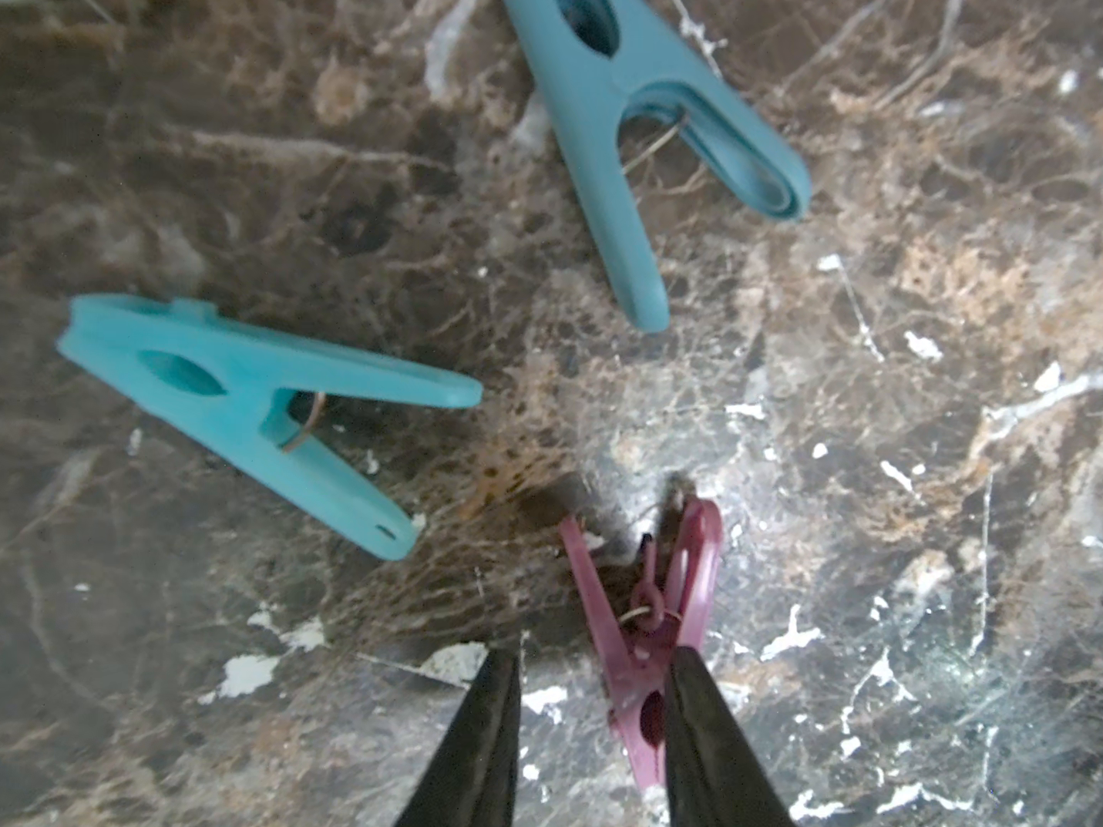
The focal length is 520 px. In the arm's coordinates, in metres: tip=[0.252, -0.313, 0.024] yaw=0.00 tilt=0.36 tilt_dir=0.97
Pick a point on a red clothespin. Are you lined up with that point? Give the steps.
Red clothespin: at (666, 620)
Going straight down, the gripper lands at: (576, 637)
Offset right in the picture ≈ 0.016 m
Offset up in the picture ≈ 0.007 m
Picture right, in the arm's axes = (cos(yaw), sin(yaw)) = (cos(0.00), sin(0.00)) = (1.000, 0.000)
Picture up, in the arm's axes = (-sin(yaw), cos(yaw)) = (0.000, 1.000)
Move = offset right * picture right + offset up * picture up = 0.016 * (1.000, 0.000) + 0.007 * (0.000, 1.000) = (0.016, 0.007) m
Goal = tip + move = (0.252, -0.313) + (0.016, 0.007) = (0.268, -0.306) m
Distance to move = sqrt(0.016^2 + 0.007^2) = 0.017 m
Lined up (within 0.02 m)? 0.017 < 0.02, so yes
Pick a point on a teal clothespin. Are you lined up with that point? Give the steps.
Teal clothespin: at (208, 372)
Going straight down, the gripper lands at: (576, 637)
Offset right in the picture ≈ -0.057 m
Offset up in the picture ≈ 0.056 m
Picture right, in the arm's axes = (cos(yaw), sin(yaw)) = (cos(0.00), sin(0.00)) = (1.000, 0.000)
Picture up, in the arm's axes = (-sin(yaw), cos(yaw)) = (0.000, 1.000)
Move = offset right * picture right + offset up * picture up = -0.057 * (1.000, 0.000) + 0.056 * (0.000, 1.000) = (-0.057, 0.056) m
Goal = tip + move = (0.252, -0.313) + (-0.057, 0.056) = (0.195, -0.257) m
Distance to move = sqrt((-0.057)^2 + 0.056^2) = 0.080 m
Lined up (within 0.02 m)? 0.080 >= 0.02, so no
